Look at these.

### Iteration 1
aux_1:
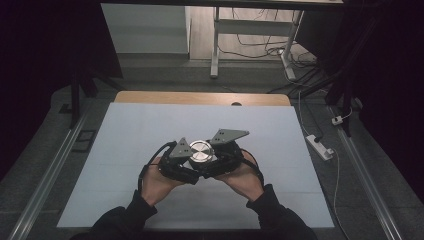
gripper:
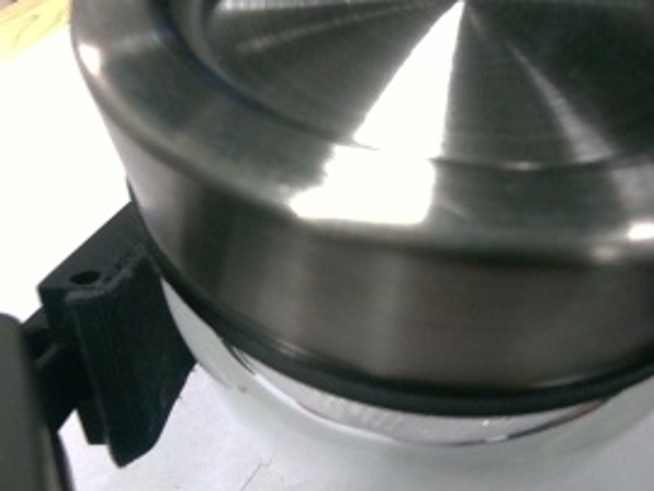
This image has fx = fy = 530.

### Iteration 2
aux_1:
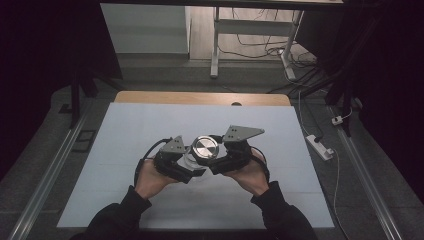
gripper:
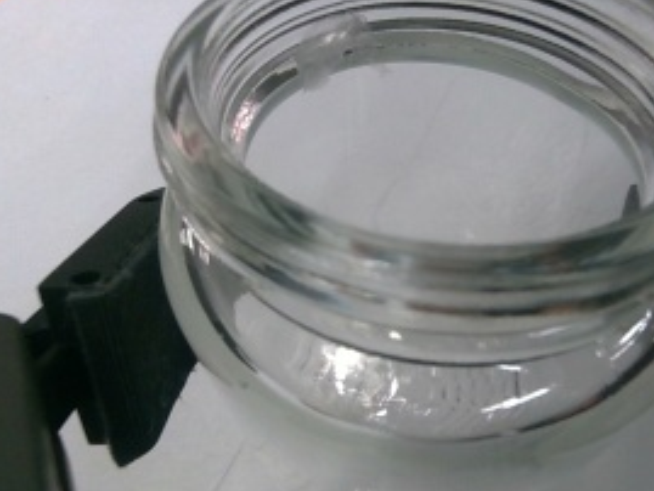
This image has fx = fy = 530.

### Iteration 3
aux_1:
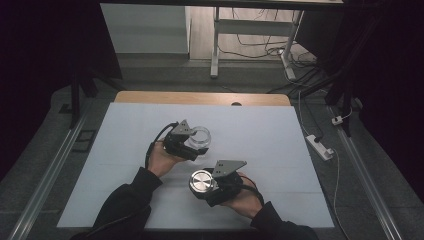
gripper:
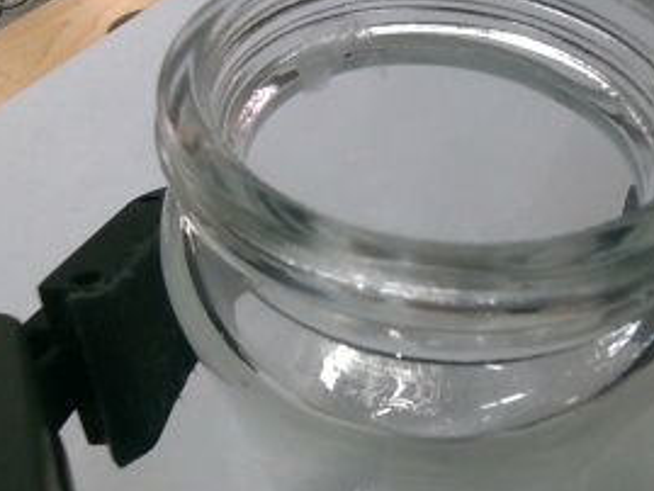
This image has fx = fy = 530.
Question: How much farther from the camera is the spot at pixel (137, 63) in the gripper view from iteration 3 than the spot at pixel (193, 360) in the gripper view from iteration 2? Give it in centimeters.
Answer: 21.3 cm.

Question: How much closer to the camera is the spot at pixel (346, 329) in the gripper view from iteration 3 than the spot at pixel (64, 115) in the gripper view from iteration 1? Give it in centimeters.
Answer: 25.8 cm.

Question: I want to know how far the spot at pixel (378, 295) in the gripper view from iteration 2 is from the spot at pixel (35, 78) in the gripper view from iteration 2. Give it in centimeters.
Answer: 33.3 cm.

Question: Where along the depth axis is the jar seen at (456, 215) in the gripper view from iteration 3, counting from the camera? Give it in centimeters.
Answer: 21.6 cm.

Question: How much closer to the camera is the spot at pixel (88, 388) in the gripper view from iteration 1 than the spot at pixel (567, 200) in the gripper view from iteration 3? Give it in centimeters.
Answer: 13.3 cm.

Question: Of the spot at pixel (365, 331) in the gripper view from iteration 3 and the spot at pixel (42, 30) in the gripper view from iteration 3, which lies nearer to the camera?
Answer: The spot at pixel (365, 331) in the gripper view from iteration 3.

